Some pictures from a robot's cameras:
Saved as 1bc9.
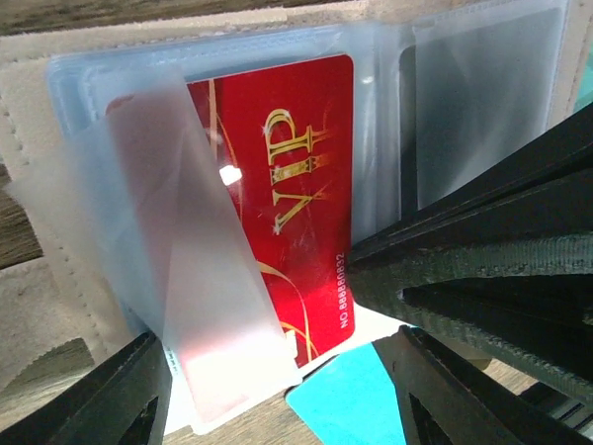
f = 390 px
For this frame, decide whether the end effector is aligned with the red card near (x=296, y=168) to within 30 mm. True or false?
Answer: False.
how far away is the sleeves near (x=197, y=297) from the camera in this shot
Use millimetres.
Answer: That's 93 mm.
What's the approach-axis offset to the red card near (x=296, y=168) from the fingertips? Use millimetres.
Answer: It's 18 mm.
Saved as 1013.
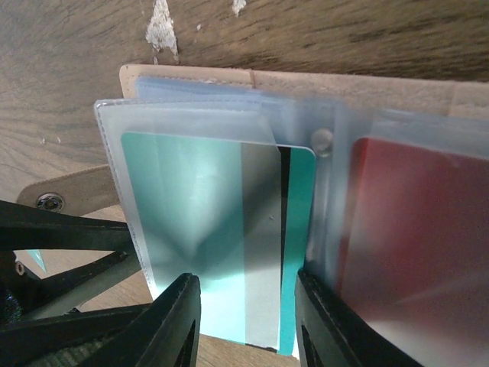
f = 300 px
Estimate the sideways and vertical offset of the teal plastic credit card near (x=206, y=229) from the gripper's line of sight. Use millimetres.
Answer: Slide 13 mm to the left and 19 mm up.
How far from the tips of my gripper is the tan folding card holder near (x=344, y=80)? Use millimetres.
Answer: Distance is 68 mm.
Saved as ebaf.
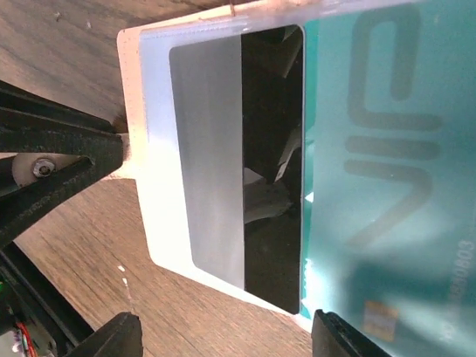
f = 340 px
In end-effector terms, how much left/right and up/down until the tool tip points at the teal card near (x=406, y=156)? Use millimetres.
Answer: Shift 40 mm to the right and 50 mm up.
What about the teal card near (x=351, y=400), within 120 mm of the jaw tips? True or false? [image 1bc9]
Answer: True.
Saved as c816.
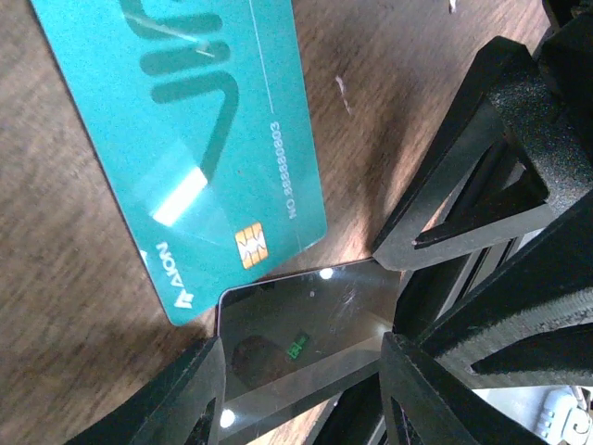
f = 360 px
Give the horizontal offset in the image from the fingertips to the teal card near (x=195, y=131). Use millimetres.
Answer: 24 mm to the left.
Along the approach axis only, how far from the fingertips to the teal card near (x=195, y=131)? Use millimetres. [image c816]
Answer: The teal card near (x=195, y=131) is 9 mm ahead.
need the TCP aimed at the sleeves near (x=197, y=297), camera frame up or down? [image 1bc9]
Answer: Shift up.
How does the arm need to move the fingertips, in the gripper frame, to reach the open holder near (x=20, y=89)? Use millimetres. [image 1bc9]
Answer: 46 mm to the left, 63 mm up and 2 mm back, gripper frame.
